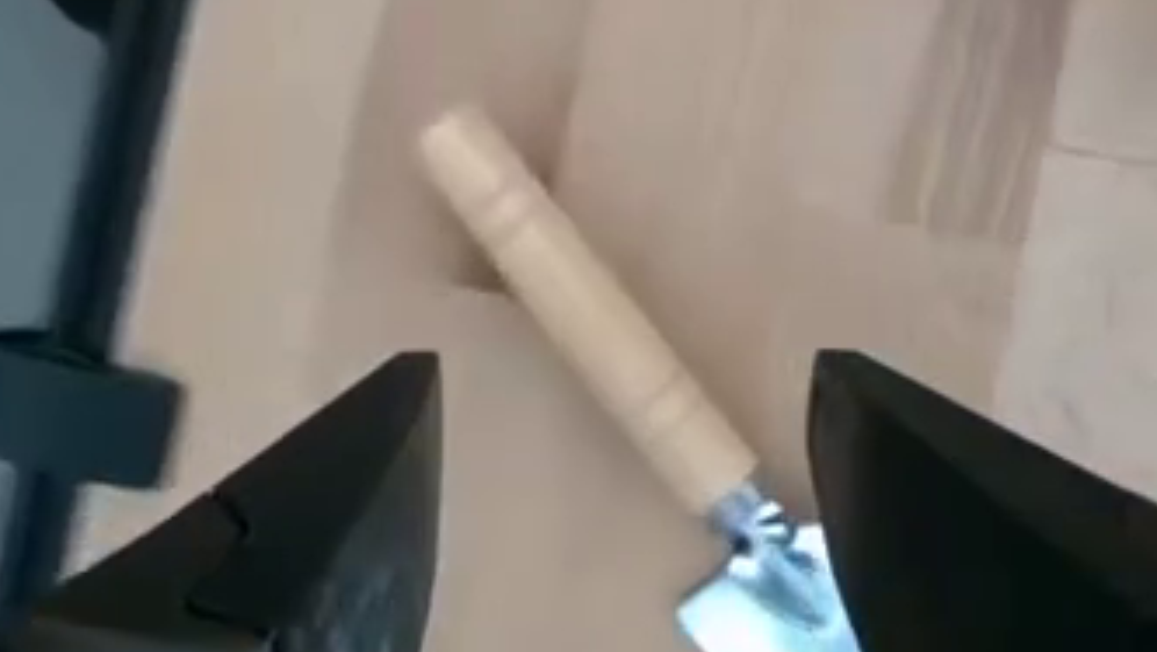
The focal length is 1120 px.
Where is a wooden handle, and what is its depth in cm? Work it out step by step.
Position in the image: (625, 364)
Edge pixels: (436, 122), (727, 492)
Size in pixels = √((727 - 436)² + (492 - 122)²) = 471 px
Physical size ≈ 9.6 cm
Distance = focal length · physical size / size in pixels = 1120 · 9.6 / 471 = 22.8 cm
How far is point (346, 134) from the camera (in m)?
0.255
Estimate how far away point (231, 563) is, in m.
0.064
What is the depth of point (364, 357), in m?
0.252
